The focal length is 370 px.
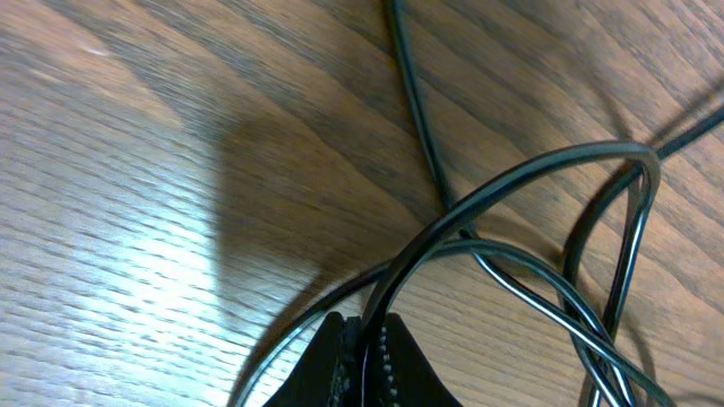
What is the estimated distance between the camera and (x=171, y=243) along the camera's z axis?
9.9cm

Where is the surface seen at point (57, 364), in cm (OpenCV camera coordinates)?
(-8.5, 4.4, 10.0)

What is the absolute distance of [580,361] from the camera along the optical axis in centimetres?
13.8

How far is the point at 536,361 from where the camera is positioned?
0.133 m

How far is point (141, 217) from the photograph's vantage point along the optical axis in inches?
3.80

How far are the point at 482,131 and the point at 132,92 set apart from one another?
3.73 inches

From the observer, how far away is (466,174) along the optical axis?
0.367 feet

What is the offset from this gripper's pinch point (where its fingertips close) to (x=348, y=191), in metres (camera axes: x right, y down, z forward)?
(-0.003, -0.037, 0.011)

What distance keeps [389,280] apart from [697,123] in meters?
0.120

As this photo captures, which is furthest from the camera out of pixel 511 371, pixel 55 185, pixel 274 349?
pixel 511 371

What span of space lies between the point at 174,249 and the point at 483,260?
3.59 inches

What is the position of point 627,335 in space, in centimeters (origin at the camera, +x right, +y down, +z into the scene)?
(10.1, 5.0, 13.9)

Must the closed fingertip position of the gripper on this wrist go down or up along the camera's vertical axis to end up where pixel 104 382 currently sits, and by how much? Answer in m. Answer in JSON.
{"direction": "down", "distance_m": 0.018}

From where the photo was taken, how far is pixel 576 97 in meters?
0.114

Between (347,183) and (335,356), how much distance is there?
4.9 cm

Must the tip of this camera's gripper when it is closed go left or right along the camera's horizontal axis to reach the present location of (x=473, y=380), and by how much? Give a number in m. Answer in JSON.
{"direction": "right", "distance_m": 0.040}

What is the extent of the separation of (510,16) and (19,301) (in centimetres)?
15.4

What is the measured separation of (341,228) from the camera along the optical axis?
0.108 metres

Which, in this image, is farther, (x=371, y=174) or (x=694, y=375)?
(x=694, y=375)

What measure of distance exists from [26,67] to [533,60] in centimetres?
13.1

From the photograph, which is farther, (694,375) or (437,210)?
(694,375)

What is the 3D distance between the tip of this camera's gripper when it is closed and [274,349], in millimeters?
33

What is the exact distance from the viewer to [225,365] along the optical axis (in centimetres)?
11.0

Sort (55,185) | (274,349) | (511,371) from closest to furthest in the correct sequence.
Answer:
1. (55,185)
2. (274,349)
3. (511,371)

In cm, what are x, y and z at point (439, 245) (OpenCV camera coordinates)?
(2.1, 1.2, 10.5)

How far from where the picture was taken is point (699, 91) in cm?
12.2

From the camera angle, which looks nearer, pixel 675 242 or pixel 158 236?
pixel 158 236
